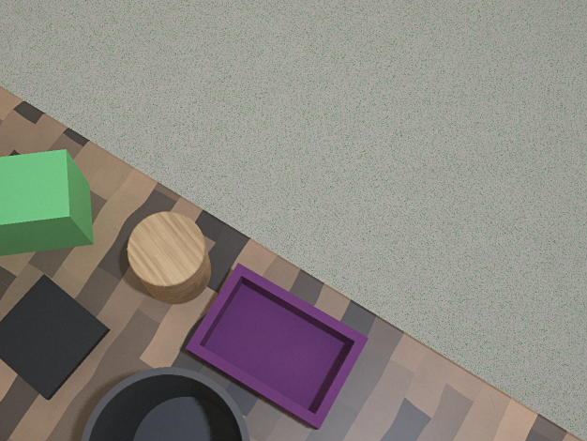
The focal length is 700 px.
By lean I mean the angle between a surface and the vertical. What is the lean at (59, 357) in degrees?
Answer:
90
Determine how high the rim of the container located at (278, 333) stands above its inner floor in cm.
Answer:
2.5
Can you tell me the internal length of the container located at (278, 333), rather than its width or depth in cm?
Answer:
8.6
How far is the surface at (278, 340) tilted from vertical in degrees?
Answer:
90
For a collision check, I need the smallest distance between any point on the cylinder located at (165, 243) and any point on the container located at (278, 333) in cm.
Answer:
1.5
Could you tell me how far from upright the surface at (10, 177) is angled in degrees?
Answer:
90
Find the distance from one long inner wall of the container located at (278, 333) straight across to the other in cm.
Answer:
5.3
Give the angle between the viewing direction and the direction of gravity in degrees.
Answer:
18
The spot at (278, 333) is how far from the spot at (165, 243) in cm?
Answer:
10.3
